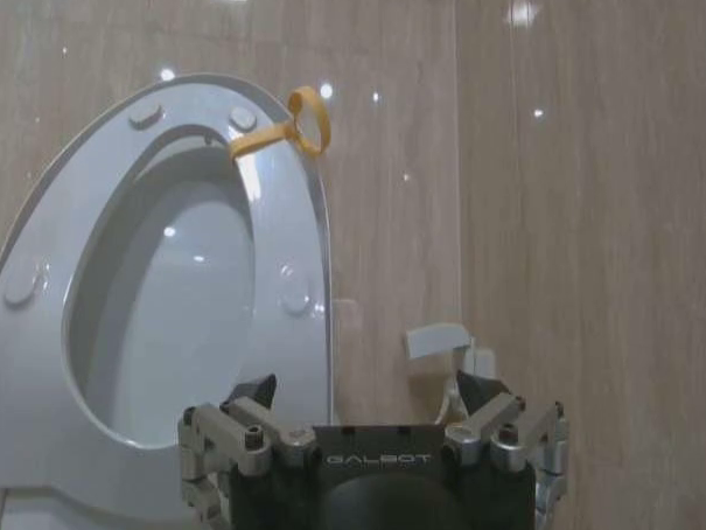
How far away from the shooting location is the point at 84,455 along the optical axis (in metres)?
0.383

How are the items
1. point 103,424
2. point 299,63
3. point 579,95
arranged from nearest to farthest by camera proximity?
point 103,424 → point 579,95 → point 299,63

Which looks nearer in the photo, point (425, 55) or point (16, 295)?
point (16, 295)

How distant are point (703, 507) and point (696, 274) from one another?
13.5 cm

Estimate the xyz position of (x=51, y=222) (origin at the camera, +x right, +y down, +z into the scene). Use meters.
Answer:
(-0.356, -0.038, 0.444)

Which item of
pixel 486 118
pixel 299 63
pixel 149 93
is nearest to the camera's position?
pixel 149 93

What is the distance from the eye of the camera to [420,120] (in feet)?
2.836

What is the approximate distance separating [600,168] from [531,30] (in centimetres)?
24.9

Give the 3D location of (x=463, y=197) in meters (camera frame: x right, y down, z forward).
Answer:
(0.239, -0.108, 0.816)

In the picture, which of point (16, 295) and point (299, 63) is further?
point (299, 63)

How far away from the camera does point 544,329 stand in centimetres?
50.5

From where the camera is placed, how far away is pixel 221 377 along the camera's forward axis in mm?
467

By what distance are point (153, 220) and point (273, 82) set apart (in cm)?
44.1

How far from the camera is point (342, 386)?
75.2cm

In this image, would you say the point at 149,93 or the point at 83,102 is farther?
the point at 83,102

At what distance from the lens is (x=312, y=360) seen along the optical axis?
396mm

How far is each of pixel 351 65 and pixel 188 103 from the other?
0.458 meters

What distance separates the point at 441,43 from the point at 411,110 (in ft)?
0.515

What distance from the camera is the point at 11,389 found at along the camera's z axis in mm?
373

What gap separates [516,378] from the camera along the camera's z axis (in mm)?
569

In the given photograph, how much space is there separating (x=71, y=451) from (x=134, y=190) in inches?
9.40

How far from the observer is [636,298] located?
35.9 centimetres

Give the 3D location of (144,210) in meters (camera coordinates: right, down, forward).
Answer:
(-0.276, -0.054, 0.499)
